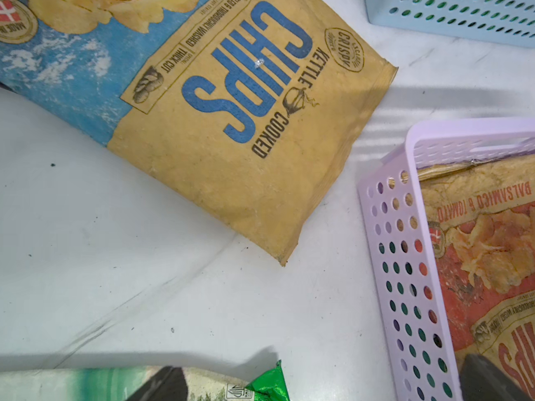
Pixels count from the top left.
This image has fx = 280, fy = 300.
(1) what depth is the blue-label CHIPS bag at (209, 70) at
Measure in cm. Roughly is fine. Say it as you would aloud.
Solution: Nineteen centimetres
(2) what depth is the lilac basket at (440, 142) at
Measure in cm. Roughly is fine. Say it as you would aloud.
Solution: Nineteen centimetres
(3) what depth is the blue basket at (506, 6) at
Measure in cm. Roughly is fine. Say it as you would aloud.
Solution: Twenty-seven centimetres
